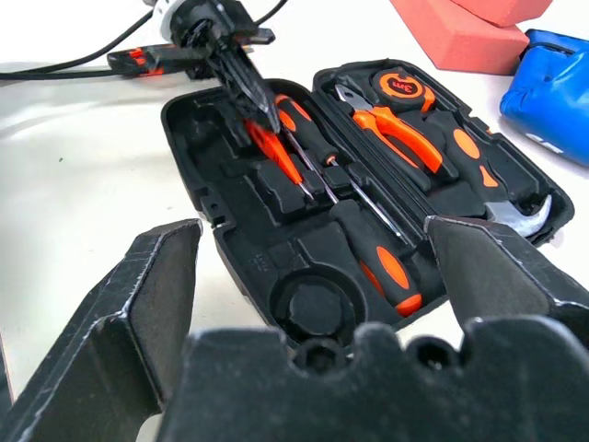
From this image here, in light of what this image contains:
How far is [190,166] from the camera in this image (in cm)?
27.1

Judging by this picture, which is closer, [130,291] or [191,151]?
[130,291]

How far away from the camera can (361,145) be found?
11.81 inches

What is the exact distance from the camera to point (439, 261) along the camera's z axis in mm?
97

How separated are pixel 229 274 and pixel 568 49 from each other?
1.483 ft

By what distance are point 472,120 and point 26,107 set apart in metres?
0.396

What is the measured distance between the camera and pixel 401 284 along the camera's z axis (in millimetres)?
233

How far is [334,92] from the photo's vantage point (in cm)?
36.3

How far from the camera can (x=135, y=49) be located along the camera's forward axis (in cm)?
35.0

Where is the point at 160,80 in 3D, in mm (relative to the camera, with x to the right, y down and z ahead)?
(-128, -137, 352)

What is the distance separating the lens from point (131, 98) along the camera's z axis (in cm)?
33.1

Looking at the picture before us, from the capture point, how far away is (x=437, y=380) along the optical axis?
4.5 centimetres

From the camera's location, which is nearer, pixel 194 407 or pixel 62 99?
pixel 194 407

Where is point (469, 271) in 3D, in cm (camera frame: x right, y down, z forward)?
(4.0, 1.1, 8.1)

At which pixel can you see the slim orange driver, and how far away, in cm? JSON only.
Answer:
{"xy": [271, 152], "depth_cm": 29.2}

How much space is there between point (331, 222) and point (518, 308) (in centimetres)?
20.0

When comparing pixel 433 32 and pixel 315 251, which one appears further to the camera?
pixel 433 32

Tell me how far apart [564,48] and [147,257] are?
0.519 m
